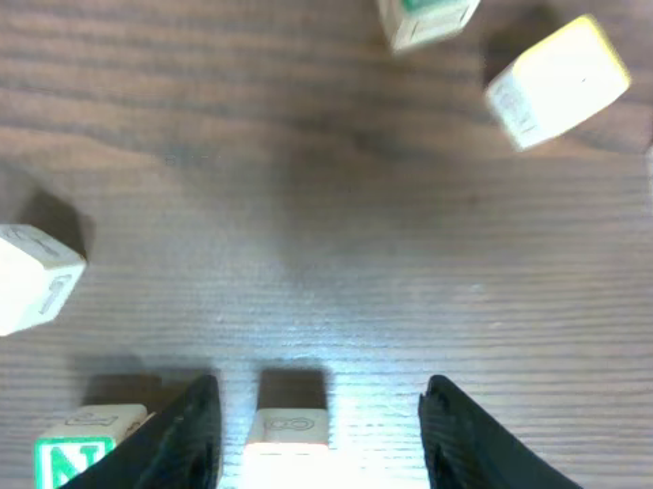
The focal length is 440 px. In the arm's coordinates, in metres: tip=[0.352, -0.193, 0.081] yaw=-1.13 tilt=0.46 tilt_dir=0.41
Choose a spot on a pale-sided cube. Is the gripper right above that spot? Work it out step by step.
Pale-sided cube: at (10, 272)
Going straight down, the gripper lands at: (311, 326)
Error right in the picture ≈ -0.107 m
Error up in the picture ≈ 0.023 m
Picture right, in the arm's axes = (cos(yaw), sin(yaw)) = (cos(-1.13), sin(-1.13)) = (0.427, -0.904)
Picture up, in the arm's axes = (-sin(yaw), cos(yaw)) = (0.904, 0.427)
Move = error right * picture right + error up * picture up = -0.107 * (0.427, -0.904) + 0.023 * (0.904, 0.427) = (-0.025, 0.107) m
Goal = tip + move = (0.352, -0.193) + (-0.025, 0.107) = (0.327, -0.086) m
Distance to move = sqrt((-0.025)^2 + 0.107^2) = 0.110 m
Lined up (within 0.02 m)? 0.110 >= 0.02, so no
